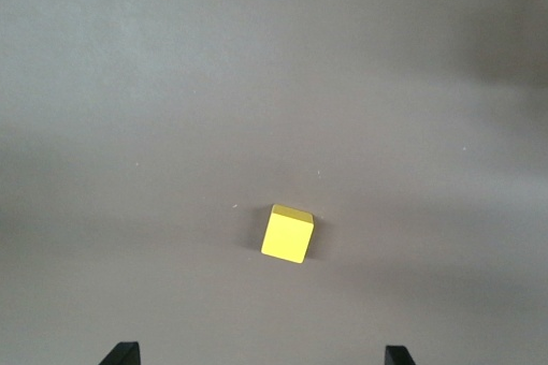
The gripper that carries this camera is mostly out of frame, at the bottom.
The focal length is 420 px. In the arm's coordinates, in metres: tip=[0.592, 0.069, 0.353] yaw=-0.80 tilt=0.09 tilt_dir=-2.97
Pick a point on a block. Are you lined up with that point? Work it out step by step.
Block: pixel (288, 234)
Going straight down, the gripper lands at: (296, 198)
Error right in the picture: about -0.008 m
Error up in the picture: about -0.034 m
Picture right, in the arm's axes = (cos(yaw), sin(yaw)) = (cos(-0.80), sin(-0.80)) = (0.697, -0.717)
Picture up, in the arm's axes = (-sin(yaw), cos(yaw)) = (0.717, 0.697)
Move = error right * picture right + error up * picture up = -0.008 * (0.697, -0.717) + (-0.034) * (0.717, 0.697) = (-0.030, -0.018) m
Target = tip + move = (0.592, 0.069) + (-0.030, -0.018) = (0.562, 0.051) m
Distance to move = sqrt((-0.030)^2 + (-0.018)^2) = 0.035 m
Lined up (within 0.02 m)? 0.035 >= 0.02, so no
